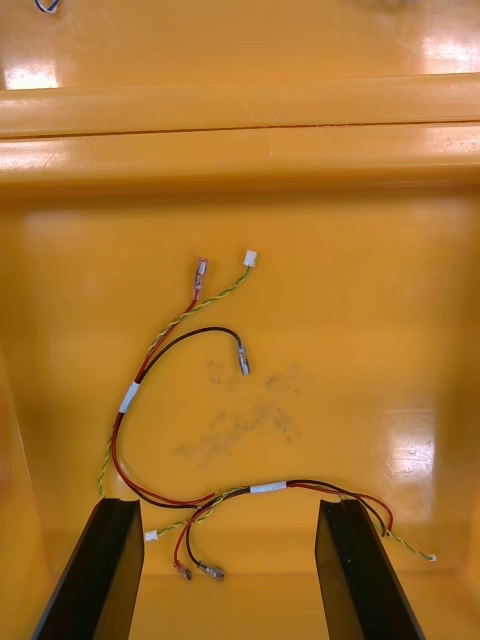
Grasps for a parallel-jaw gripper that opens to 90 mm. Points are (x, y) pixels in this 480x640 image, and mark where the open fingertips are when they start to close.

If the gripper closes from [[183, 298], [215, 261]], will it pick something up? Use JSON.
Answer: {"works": false, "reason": "slips"}

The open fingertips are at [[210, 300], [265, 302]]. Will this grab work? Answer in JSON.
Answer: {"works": false, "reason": "misses"}

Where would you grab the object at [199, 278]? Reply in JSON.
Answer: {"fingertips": [[175, 272], [224, 283]]}

